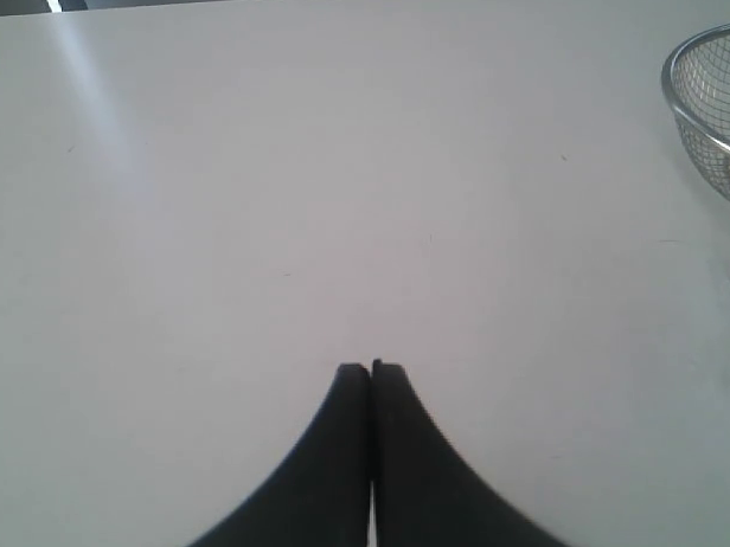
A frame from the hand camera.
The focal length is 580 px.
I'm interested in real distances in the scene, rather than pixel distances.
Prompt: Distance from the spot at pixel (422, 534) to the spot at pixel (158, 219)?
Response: I get 13.7 in.

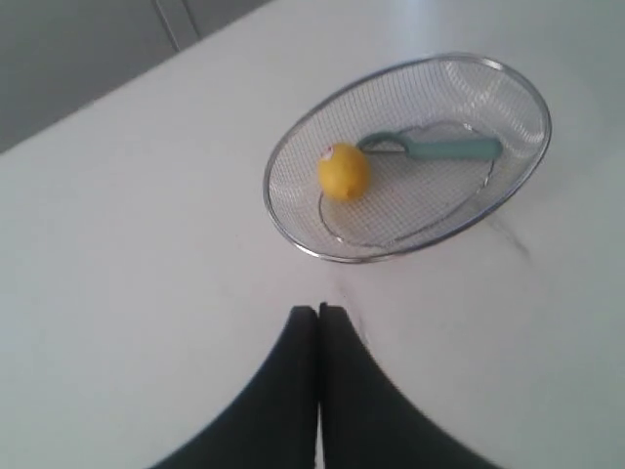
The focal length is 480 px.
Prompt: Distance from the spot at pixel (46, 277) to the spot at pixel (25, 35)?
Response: I get 19.5 in.

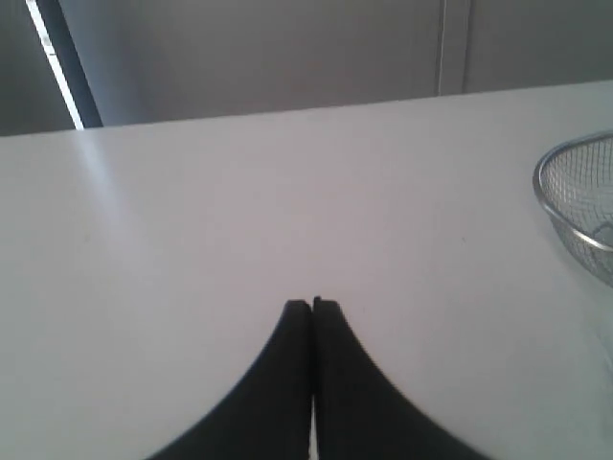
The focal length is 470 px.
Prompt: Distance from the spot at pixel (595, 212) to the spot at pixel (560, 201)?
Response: I get 1.3 in.

